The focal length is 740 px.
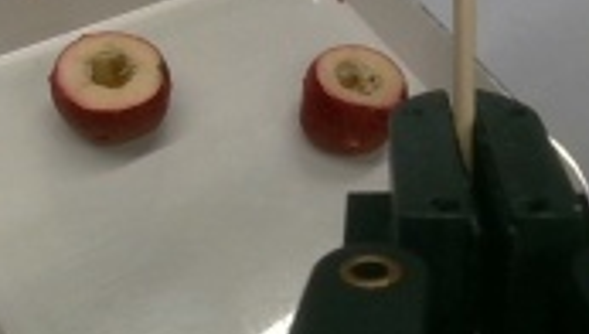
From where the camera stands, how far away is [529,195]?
77 mm

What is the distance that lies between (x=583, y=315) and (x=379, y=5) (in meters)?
0.182

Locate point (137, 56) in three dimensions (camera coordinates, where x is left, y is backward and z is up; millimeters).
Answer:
(40, -196, 29)

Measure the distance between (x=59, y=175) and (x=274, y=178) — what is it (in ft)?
0.177

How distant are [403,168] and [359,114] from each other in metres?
0.109

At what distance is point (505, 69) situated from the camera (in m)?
0.245

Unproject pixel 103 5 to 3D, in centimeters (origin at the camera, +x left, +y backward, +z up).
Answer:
(5.5, -22.2, 4.8)

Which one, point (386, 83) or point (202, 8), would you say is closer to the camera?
point (386, 83)

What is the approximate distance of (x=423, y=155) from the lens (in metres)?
0.089

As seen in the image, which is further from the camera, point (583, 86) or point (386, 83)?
point (583, 86)

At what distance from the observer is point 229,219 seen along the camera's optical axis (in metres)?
0.194

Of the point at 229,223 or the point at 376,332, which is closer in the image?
the point at 376,332

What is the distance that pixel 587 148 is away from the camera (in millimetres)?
231

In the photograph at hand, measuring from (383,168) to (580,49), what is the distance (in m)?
0.101

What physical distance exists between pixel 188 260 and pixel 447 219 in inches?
4.67

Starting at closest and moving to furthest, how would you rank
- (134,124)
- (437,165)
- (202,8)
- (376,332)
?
(376,332) < (437,165) < (134,124) < (202,8)

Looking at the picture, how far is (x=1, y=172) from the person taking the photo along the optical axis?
0.193 m

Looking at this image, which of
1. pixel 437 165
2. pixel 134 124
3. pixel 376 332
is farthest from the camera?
pixel 134 124

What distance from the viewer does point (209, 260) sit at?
0.188m

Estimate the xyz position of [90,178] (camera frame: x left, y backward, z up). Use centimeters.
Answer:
(5.1, -19.5, -0.3)

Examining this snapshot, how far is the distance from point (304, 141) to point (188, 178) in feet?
0.113

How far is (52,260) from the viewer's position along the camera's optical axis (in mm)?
182

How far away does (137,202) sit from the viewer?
0.194m
